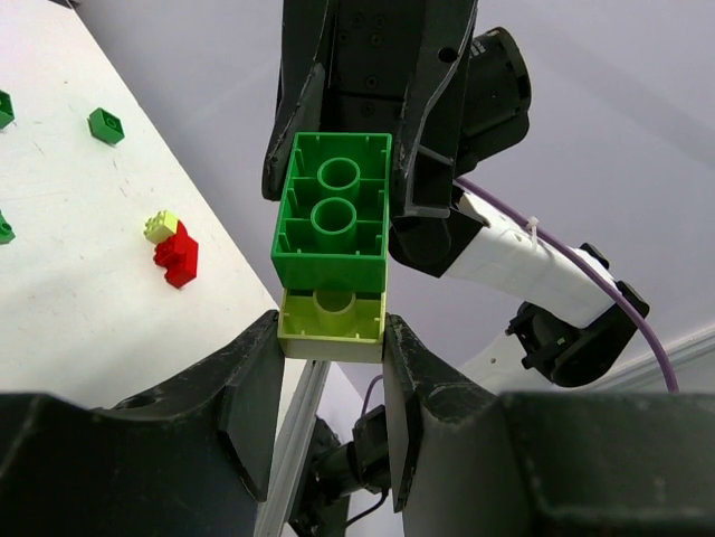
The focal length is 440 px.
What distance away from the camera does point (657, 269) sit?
0.733 metres

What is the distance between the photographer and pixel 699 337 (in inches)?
29.32

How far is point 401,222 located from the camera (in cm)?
30.2

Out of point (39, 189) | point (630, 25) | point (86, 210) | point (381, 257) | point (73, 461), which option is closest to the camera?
point (73, 461)

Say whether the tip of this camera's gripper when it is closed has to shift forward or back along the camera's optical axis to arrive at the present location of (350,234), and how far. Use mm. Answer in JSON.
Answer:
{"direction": "back", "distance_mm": 22}

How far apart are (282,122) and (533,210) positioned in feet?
2.194

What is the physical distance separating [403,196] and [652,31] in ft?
2.419

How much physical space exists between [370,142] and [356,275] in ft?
0.150

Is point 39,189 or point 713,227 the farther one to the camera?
point 713,227

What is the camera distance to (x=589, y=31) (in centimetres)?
64.6

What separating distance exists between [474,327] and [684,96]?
0.489m

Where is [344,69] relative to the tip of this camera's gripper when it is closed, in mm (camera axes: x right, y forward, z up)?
(3, 50, 109)

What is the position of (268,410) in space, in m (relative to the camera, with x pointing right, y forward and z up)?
(-0.021, 0.115, -0.036)

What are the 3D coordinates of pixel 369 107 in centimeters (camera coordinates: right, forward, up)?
(0.9, 20.1, 7.5)

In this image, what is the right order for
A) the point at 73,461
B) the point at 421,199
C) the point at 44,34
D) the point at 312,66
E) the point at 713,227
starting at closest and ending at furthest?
the point at 73,461
the point at 312,66
the point at 421,199
the point at 44,34
the point at 713,227

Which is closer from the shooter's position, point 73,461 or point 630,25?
point 73,461

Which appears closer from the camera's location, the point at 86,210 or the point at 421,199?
the point at 421,199

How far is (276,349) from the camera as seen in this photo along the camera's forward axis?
12.8cm

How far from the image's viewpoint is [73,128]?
0.519 m

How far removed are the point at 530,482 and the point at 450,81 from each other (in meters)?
0.186

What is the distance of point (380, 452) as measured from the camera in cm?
54.2

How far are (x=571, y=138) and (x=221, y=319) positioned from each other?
23.70 inches

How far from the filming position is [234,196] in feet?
2.579

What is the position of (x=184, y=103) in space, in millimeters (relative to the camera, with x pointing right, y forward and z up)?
(-282, 747, 290)

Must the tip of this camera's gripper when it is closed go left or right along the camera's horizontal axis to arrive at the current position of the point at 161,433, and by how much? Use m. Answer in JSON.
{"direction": "left", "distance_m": 0.017}

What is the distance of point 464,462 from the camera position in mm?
50

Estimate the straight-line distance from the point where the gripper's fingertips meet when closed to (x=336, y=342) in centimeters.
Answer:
1.6
